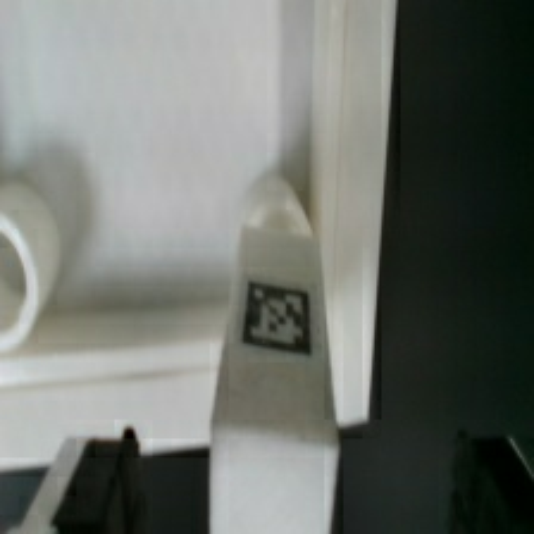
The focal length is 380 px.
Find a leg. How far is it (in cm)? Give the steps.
Pixel: (275, 358)
Opposite edges: (222, 355), (327, 355)
Apparent span = 327 − 222 = 105 px
Real span ≈ 2.9 cm
Depth = focal length × real span / apparent span = 380 × 2.9 / 105 = 10.5 cm
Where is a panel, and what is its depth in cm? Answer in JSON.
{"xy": [168, 144], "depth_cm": 17.0}
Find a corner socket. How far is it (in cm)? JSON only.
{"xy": [20, 251], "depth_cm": 14.6}
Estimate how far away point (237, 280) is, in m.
0.12
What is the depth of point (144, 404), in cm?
16.5
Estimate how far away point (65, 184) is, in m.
0.17
